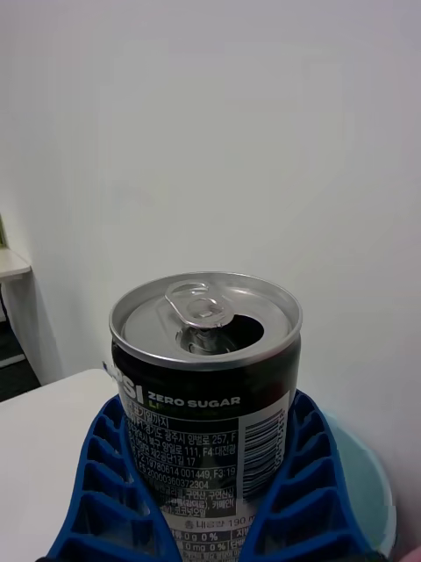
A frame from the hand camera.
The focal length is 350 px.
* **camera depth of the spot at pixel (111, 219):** 56.4 centimetres
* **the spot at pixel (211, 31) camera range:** 29.5 centimetres
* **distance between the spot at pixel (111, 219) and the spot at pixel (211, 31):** 33.3 centimetres
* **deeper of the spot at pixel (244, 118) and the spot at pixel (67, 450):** The spot at pixel (67, 450)
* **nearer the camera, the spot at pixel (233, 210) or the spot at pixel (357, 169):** The spot at pixel (357, 169)
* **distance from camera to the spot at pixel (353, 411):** 26.5 centimetres
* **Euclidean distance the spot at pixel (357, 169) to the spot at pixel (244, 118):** 11.4 centimetres
